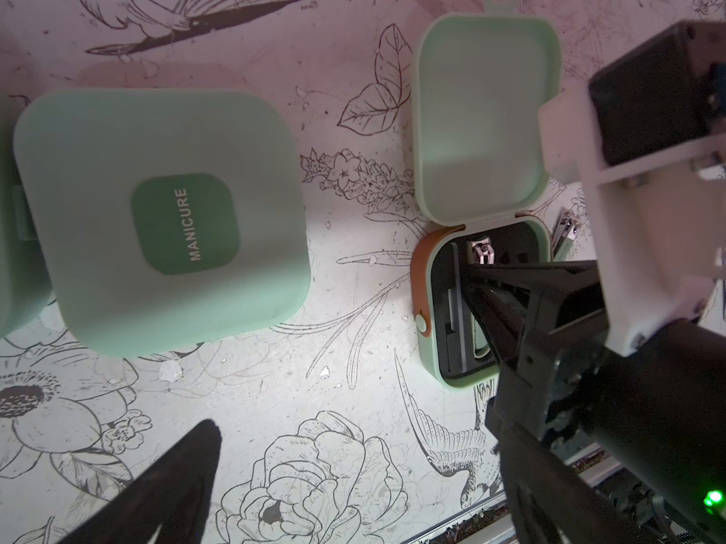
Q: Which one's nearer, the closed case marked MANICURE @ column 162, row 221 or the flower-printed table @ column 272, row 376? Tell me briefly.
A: the closed case marked MANICURE
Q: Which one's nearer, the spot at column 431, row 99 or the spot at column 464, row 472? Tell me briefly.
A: the spot at column 431, row 99
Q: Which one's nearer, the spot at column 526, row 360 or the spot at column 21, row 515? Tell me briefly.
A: the spot at column 526, row 360
